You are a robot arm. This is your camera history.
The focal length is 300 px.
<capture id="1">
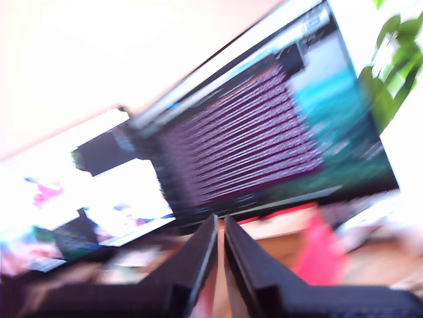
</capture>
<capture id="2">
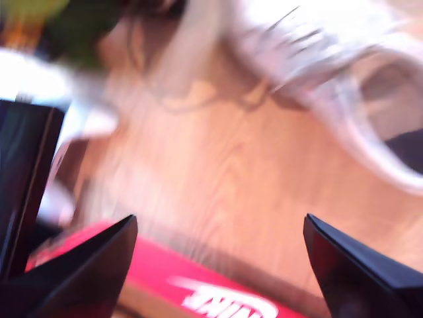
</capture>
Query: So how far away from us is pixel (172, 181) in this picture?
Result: Approx. 362mm.
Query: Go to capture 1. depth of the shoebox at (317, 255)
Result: Approx. 447mm.
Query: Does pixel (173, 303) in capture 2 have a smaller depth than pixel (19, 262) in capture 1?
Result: Yes.
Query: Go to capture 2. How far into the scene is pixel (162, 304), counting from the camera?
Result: Approx. 287mm.
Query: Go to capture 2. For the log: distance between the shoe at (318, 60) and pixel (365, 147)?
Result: Approx. 80mm.
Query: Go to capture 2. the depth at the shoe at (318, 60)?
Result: Approx. 225mm.
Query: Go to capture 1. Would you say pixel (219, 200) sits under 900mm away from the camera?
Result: Yes.
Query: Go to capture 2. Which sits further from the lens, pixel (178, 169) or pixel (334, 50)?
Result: Pixel (178, 169).
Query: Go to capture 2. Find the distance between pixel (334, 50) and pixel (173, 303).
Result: Approx. 255mm.
